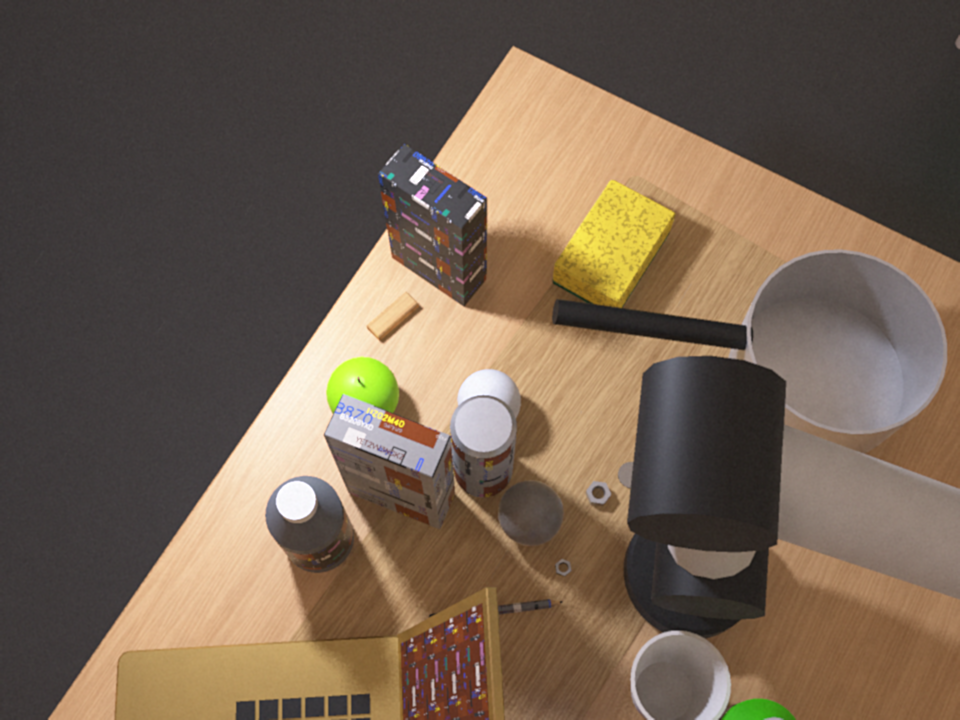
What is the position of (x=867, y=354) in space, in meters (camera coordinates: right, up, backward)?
(0.362, 0.005, -1.061)

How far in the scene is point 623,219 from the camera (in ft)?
3.52

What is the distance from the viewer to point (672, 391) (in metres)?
0.66

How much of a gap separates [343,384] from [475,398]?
0.474ft

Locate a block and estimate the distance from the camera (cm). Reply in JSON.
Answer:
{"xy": [392, 316], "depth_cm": 107.0}

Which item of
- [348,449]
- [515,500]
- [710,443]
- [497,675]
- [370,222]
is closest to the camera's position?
[710,443]

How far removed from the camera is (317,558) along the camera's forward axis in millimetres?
938

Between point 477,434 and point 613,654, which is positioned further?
point 613,654

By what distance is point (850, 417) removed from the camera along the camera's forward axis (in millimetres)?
1039

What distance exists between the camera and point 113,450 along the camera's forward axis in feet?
5.74

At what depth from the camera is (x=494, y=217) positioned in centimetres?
111.9

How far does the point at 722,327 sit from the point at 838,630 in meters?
0.28

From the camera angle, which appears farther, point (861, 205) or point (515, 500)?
point (861, 205)

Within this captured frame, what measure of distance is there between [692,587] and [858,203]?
4.088 ft

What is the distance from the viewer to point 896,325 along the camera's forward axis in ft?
3.42

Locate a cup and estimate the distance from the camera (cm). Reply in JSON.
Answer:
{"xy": [680, 678], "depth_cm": 95.7}

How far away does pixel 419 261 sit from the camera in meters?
1.06

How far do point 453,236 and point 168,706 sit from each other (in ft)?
1.50

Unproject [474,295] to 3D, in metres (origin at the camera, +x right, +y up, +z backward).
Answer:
(-0.005, 0.062, -1.089)
